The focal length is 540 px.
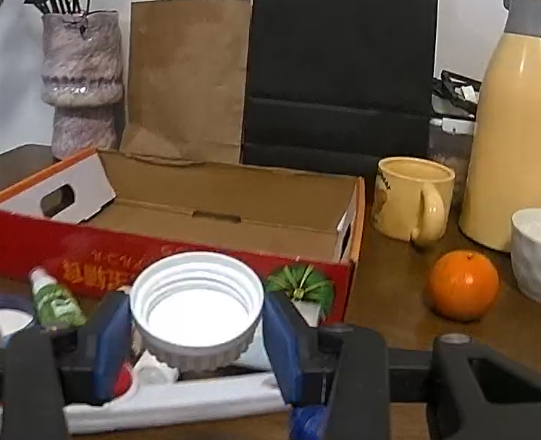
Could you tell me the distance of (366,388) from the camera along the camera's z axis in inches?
3.15

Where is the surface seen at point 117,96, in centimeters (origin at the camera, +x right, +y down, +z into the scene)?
(-24.0, -19.5, 81.3)

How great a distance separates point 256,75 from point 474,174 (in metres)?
0.321

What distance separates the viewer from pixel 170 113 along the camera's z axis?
80.8 cm

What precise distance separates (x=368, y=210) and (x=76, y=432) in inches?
19.62

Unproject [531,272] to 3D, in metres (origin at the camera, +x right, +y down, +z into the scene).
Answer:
(0.254, 0.054, 0.478)

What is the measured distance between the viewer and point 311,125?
731mm

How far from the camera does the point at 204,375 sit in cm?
35.8

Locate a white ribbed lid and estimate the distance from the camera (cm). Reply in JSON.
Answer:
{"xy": [197, 308], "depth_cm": 15.0}

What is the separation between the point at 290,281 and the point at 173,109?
18.94 inches

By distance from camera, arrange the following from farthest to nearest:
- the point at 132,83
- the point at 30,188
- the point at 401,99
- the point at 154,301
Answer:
1. the point at 132,83
2. the point at 401,99
3. the point at 30,188
4. the point at 154,301

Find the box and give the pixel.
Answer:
[174,225]

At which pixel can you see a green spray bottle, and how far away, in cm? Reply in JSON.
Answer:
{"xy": [54, 299], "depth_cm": 38.4}

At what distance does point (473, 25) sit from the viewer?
2.439 feet

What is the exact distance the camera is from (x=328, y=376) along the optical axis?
0.100m

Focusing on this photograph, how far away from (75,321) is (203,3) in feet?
1.842

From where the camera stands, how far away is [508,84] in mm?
558

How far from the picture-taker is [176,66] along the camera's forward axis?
31.05 inches

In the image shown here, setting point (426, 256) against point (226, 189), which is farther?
point (226, 189)
